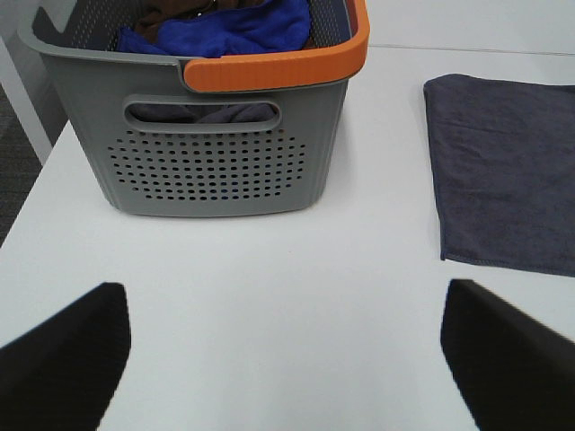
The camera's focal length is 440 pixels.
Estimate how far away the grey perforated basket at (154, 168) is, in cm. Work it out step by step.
Physical size ~ 25.5 cm
Opposite edges: (49, 73), (325, 180)
Size in pixels = sqrt((325 - 49)**2 + (180 - 73)**2) = 296 px
Depth = focal length * physical size / size in pixels = 440 * 25.5 / 296 = 37.9 cm
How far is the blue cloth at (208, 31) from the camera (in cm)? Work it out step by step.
Physical size ~ 23.7 cm
Opposite edges: (119, 39), (310, 23)
Size in pixels = sqrt((310 - 119)**2 + (39 - 23)**2) = 192 px
Depth = focal length * physical size / size in pixels = 440 * 23.7 / 192 = 54.3 cm
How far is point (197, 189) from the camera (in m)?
0.415
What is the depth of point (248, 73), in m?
0.313
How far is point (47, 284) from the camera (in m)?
0.402
